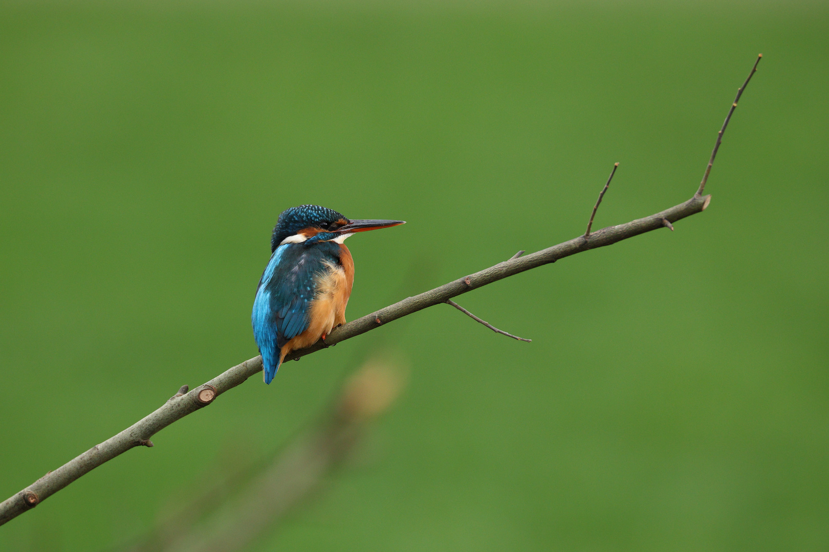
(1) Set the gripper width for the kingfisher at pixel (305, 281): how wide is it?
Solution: 0.055 m
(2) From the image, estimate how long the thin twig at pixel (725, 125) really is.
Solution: 0.075 m
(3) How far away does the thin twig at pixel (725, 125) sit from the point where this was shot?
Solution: 0.480 m
